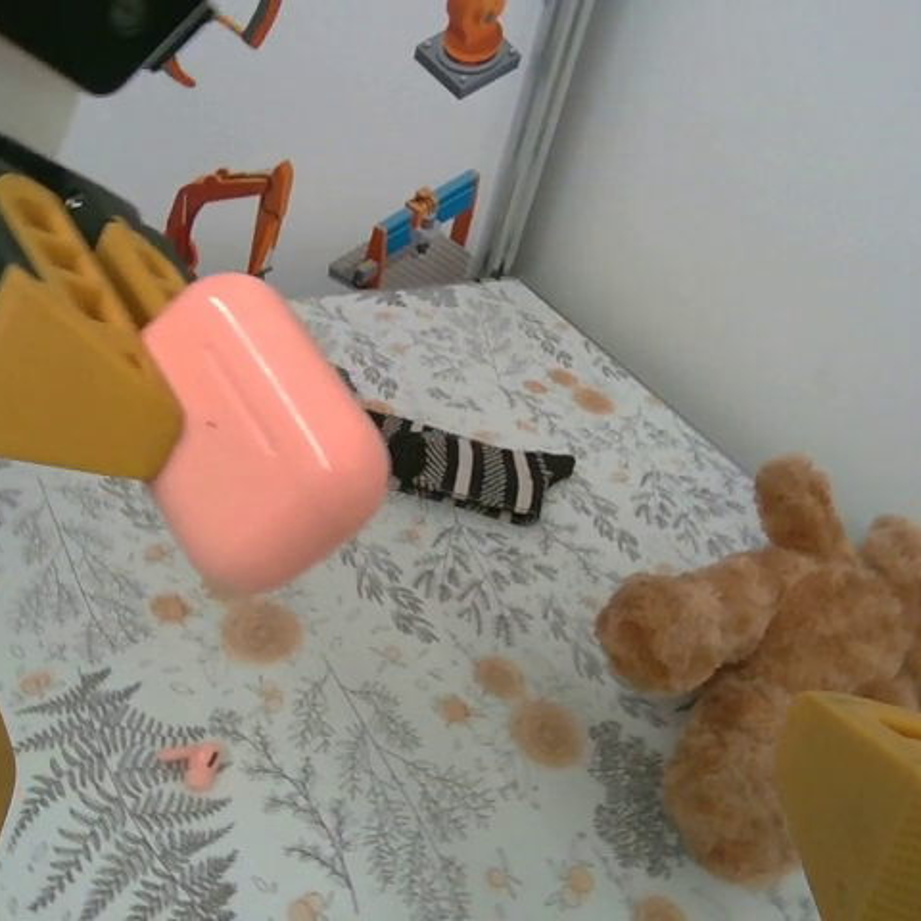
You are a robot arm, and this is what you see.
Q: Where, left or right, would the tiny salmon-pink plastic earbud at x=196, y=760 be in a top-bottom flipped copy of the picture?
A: Left
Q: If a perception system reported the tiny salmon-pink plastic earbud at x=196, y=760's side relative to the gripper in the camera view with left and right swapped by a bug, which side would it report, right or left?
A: Right
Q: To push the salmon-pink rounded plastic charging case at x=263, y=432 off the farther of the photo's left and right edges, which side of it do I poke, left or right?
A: Left
